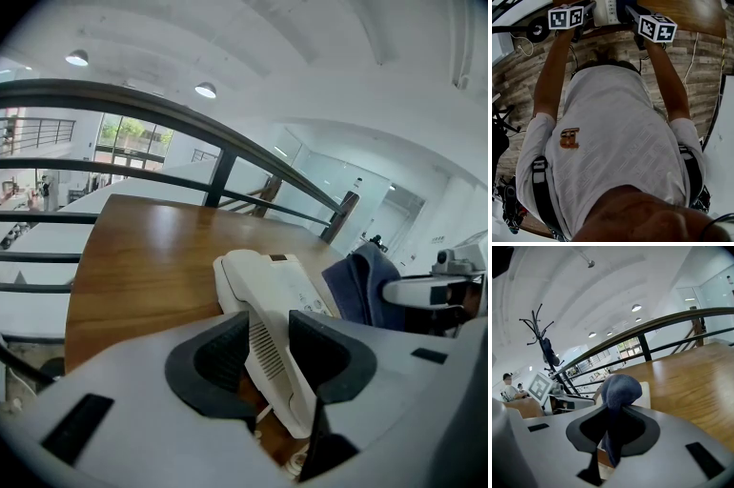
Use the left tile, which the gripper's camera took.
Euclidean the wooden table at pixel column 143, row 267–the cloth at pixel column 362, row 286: 0.295 metres
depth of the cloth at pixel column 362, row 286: 0.113 metres
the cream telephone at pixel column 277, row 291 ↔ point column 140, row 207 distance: 0.399 metres
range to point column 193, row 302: 0.195 metres
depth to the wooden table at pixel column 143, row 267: 0.210 metres
